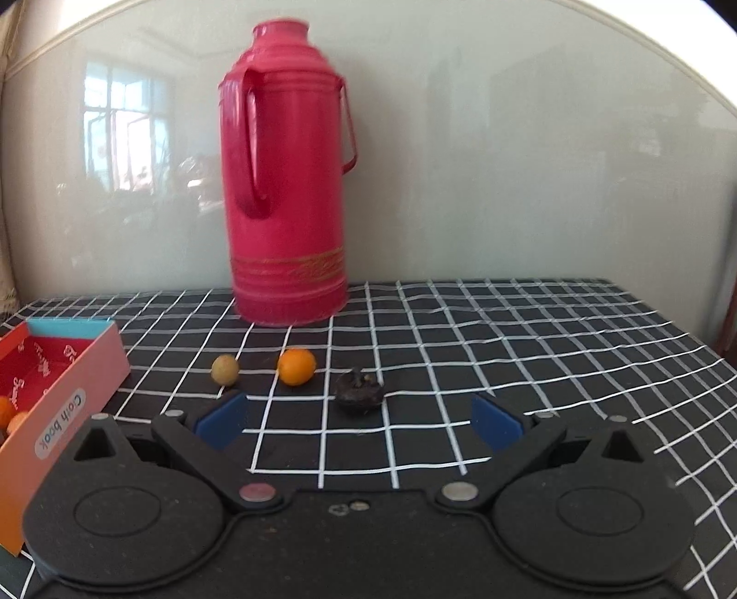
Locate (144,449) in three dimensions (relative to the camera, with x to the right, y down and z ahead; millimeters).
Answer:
(-57, 36, 71)

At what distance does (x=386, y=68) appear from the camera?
1.285 feet

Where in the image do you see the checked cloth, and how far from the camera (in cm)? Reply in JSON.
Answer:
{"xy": [530, 350], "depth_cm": 32.4}

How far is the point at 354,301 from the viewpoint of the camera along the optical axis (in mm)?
437

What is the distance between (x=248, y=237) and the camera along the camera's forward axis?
1.136ft

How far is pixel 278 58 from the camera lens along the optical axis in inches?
10.58

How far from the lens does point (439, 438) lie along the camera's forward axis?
225 mm

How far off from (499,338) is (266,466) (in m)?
0.27

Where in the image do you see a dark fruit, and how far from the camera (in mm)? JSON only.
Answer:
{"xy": [358, 393], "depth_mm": 248}

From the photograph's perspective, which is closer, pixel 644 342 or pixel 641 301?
pixel 644 342

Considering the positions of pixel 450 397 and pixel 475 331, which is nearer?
pixel 450 397

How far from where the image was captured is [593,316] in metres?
0.39

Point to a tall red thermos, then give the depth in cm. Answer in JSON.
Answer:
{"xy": [288, 193], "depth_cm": 32.5}

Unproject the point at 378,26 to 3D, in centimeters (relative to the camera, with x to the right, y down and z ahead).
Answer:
(2.5, -40.8, 36.2)

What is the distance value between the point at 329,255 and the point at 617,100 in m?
0.59

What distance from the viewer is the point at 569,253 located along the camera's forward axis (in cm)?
51.6

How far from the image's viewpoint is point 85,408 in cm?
20.3

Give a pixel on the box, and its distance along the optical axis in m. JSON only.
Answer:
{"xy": [88, 368], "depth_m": 0.213}

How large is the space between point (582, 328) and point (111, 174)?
73.0 centimetres

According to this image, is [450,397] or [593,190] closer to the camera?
[450,397]

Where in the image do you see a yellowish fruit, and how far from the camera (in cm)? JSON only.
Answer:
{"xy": [225, 368], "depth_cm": 26.9}

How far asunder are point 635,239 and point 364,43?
605 millimetres
